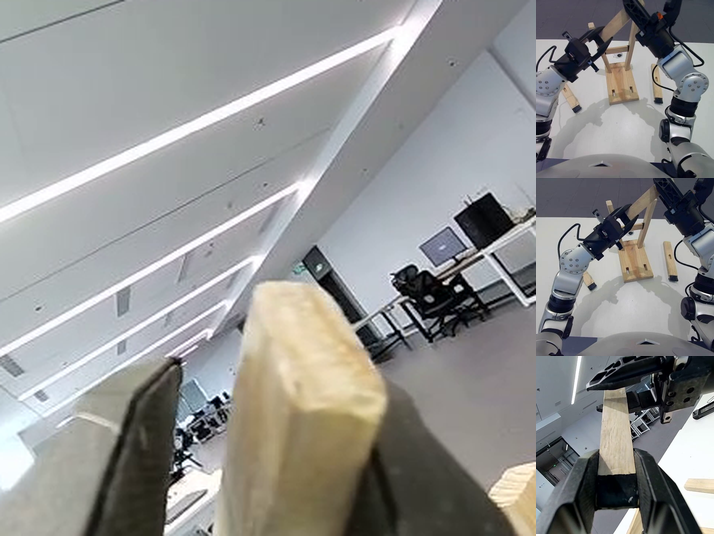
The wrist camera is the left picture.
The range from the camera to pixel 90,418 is 6.7 centimeters.
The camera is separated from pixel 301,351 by 7.5 centimeters.
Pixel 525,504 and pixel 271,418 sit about 19.6 centimeters from each other.
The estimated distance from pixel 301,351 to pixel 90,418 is 3.3 centimeters.
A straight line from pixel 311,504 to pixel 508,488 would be 20.2 centimeters long.
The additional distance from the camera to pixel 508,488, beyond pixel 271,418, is 15.2 centimeters.
